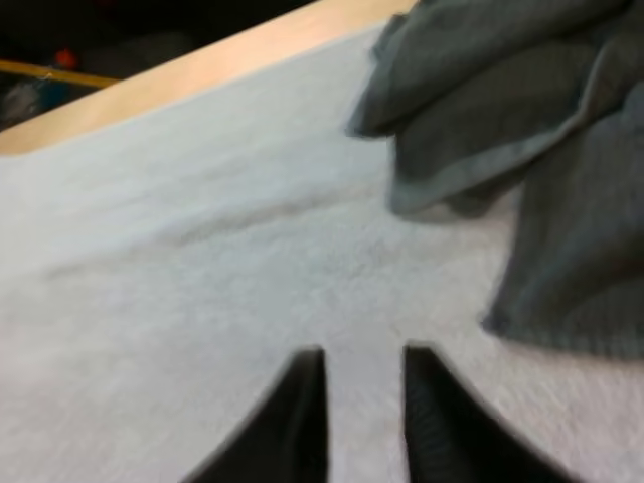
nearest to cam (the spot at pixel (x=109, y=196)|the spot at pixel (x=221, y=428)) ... The spot at pixel (x=221, y=428).
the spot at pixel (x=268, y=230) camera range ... 44.4 centimetres.
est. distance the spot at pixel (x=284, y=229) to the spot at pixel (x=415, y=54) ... 14.9 centimetres.
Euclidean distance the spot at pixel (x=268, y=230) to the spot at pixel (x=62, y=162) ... 28.3 centimetres.
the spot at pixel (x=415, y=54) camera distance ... 36.4 centimetres.
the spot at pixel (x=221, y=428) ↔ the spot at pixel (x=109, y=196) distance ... 25.2 centimetres.
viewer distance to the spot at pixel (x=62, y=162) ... 60.9 centimetres.
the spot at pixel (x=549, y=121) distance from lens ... 33.6 centimetres.
